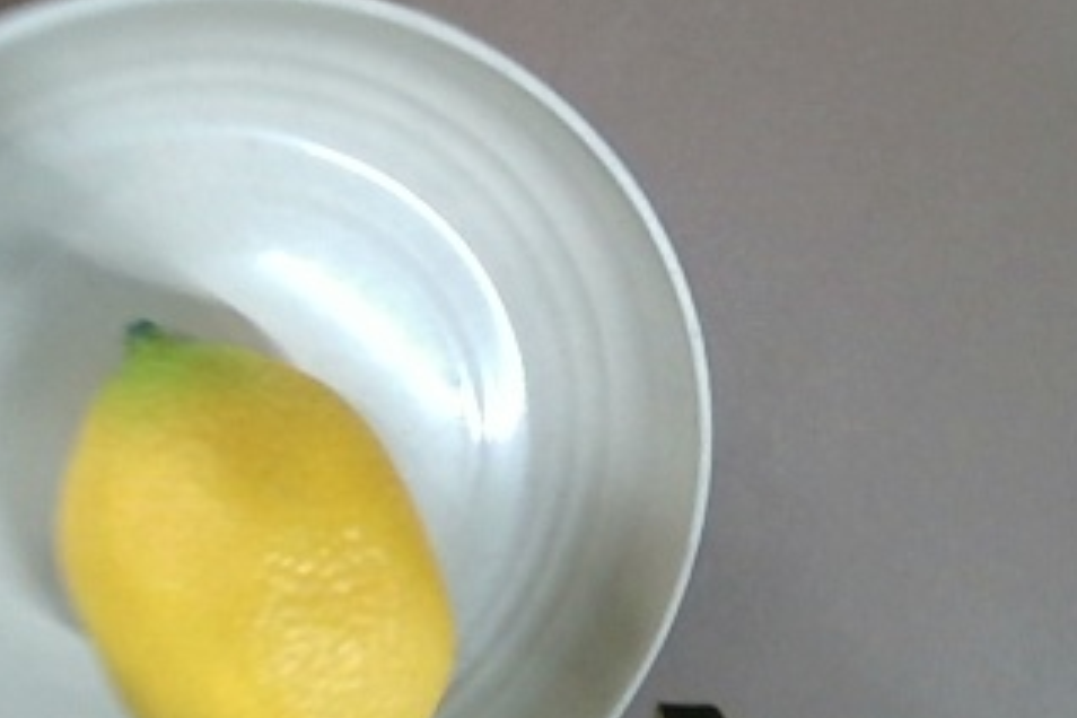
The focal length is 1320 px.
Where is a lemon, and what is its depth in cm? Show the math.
Location: (252, 577)
Edges: (90, 635), (402, 479)
Apparent span = √((402 - 90)² + (635 - 479)²) = 349 px
Actual span ≈ 5.8 cm
Distance = focal length × actual span / apparent span = 1320 × 5.8 / 349 = 21.9 cm
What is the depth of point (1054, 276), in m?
0.31
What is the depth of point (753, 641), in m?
0.31
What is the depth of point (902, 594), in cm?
31.9
